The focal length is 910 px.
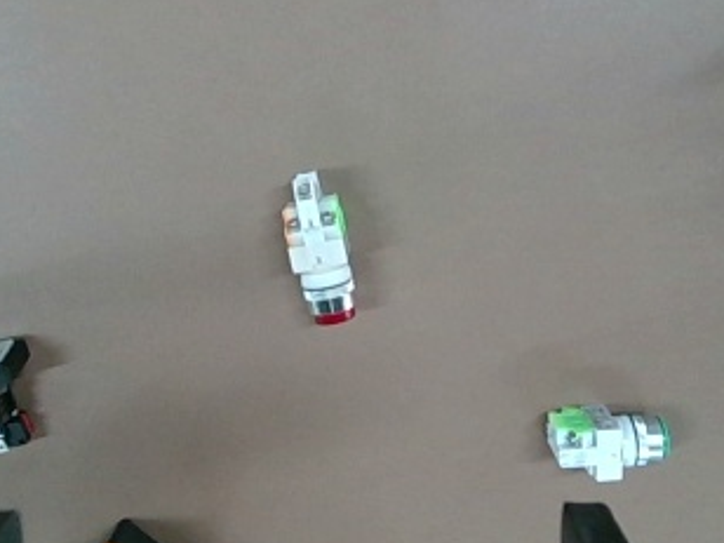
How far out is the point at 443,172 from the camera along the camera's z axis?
0.51 m

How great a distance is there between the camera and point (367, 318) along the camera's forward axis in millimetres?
533

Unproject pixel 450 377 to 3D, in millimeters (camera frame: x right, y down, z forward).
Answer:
(51, 61, 541)

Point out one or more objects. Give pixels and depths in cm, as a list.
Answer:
- red button [320,250]: 48.5 cm
- white-and-green button [607,440]: 51.1 cm

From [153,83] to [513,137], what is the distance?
203 millimetres

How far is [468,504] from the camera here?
56.1 centimetres

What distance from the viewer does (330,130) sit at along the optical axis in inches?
19.94

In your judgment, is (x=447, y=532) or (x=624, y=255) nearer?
(x=624, y=255)

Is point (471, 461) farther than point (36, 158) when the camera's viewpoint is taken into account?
Yes

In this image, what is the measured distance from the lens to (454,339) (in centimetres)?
53.5

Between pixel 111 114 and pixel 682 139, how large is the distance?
320 mm

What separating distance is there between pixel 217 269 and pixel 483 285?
15.3cm

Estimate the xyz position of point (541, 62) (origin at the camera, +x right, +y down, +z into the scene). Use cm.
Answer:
(9.9, -11.6, 49.5)

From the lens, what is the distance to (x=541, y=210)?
516 mm

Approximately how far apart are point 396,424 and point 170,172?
197 millimetres

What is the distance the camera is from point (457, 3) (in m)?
0.49

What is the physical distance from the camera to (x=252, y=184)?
0.52 meters
